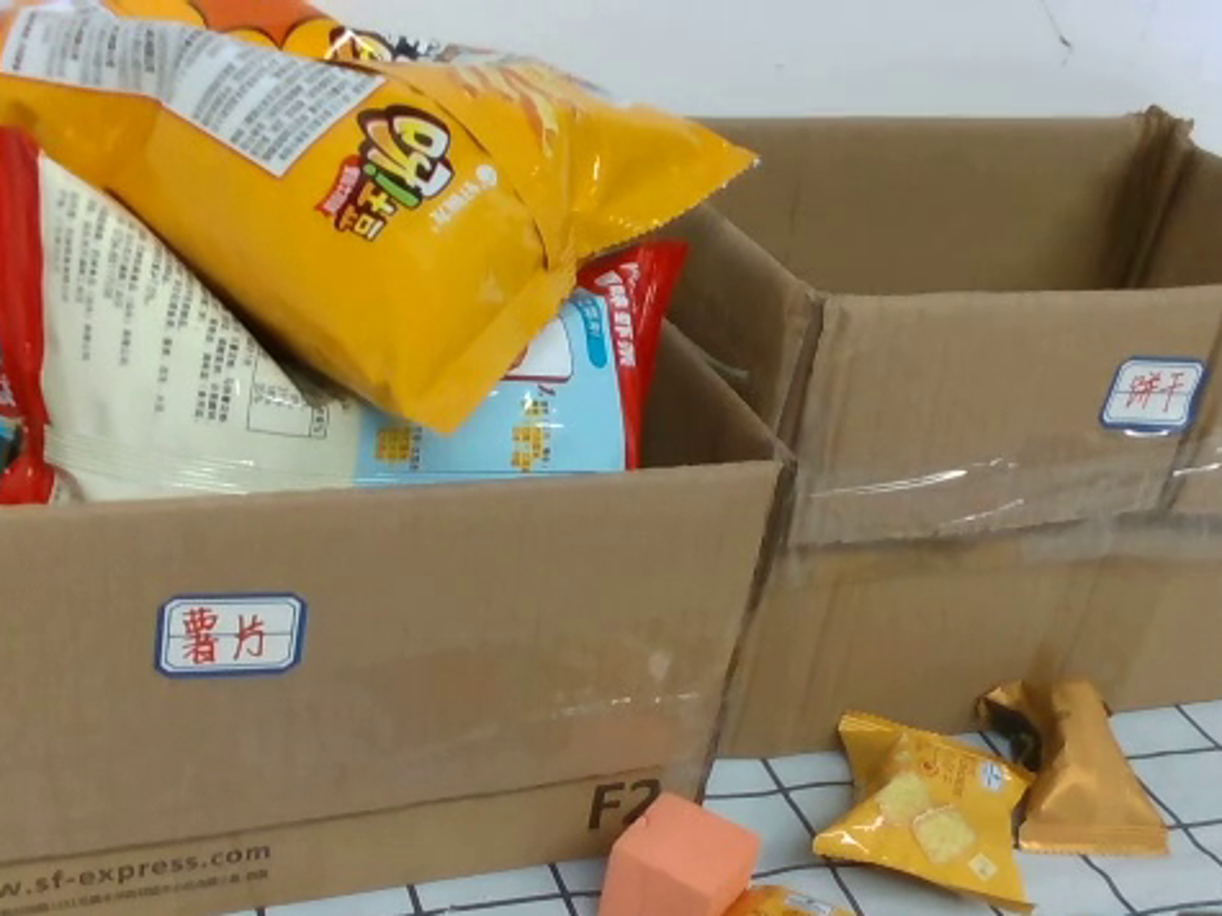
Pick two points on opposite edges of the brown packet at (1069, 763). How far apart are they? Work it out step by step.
True span ≈ 6.5 cm
Edges: (1046, 688), (1097, 852)
Span in pixels = sqrt((1097 - 1046)^2 + (852 - 688)^2) = 172 px
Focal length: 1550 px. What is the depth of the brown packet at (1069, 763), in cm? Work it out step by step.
Distance from the camera = focal length * true span / span in pixels = 1550 * 6.5 / 172 = 58.6 cm
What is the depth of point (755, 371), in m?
0.50
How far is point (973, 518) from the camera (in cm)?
54.0
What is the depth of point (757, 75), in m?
0.63
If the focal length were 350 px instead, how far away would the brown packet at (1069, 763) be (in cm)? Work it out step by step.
Distance from the camera = focal length * true span / span in pixels = 350 * 6.5 / 172 = 13.2 cm
